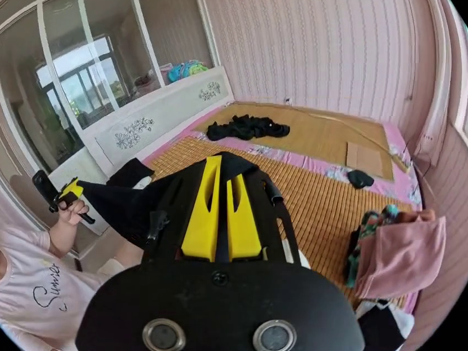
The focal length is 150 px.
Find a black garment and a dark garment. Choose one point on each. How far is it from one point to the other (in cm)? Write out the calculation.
Black garment: pixel (245, 128), depth ≈ 120.7 cm
Dark garment: pixel (357, 178), depth ≈ 63.2 cm
Offset across the image ≈ 63.7 cm
Depth offset = 120.7 - 63.2 = 57.5 cm
Straight-line distance = √(offset across the image² + depth offset²) = √(63.7² + 57.5²) = 85.8 cm
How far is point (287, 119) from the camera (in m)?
1.285
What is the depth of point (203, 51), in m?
1.605
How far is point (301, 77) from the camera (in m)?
1.269
